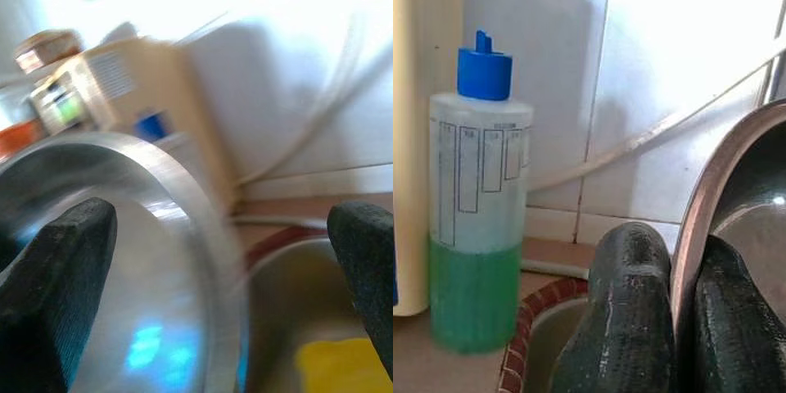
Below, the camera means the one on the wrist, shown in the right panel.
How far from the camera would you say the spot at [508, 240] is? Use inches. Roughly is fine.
12 inches

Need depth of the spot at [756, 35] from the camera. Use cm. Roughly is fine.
43 centimeters

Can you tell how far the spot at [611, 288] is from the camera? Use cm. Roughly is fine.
7 centimeters

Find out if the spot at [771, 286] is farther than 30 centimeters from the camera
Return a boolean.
false

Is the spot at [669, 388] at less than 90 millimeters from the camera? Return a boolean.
true

